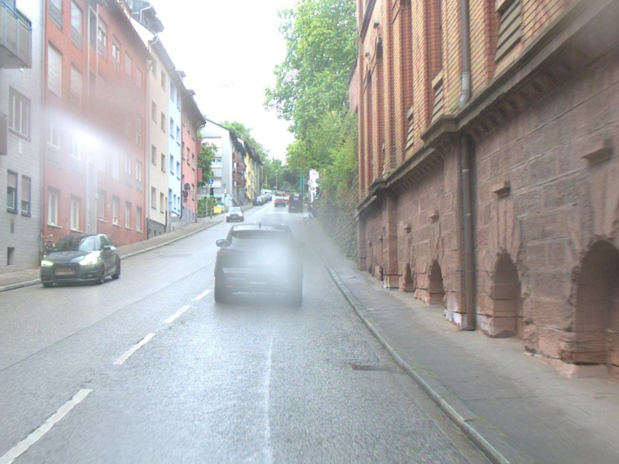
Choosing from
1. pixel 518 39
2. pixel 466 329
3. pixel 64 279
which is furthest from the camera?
pixel 64 279

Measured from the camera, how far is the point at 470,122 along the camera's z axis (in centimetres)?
1231

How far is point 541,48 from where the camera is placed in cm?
891

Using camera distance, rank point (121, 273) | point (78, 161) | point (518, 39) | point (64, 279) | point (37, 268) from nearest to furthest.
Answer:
point (518, 39)
point (64, 279)
point (121, 273)
point (37, 268)
point (78, 161)

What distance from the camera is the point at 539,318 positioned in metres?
10.1

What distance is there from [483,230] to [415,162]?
15.0ft

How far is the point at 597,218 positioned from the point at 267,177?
385 inches

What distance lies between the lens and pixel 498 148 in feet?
39.0

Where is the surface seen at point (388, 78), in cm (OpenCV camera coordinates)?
(192, -361, 2192)

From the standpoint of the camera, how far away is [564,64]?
874cm

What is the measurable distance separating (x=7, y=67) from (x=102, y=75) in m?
15.7

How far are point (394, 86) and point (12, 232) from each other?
1488cm

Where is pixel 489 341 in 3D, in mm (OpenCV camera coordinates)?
(2306, 1339, 11600)

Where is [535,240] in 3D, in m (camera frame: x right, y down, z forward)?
(2.56, 0.09, 10.29)

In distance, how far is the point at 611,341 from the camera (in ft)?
28.8

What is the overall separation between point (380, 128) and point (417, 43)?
704cm

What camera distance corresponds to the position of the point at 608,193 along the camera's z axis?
26.2 feet

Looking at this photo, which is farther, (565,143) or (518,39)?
(518,39)

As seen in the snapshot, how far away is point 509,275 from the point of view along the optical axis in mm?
11907

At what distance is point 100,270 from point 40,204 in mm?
9610

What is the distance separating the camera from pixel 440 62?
56.1 feet

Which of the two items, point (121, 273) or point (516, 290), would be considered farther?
point (121, 273)

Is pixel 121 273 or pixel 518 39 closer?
pixel 518 39
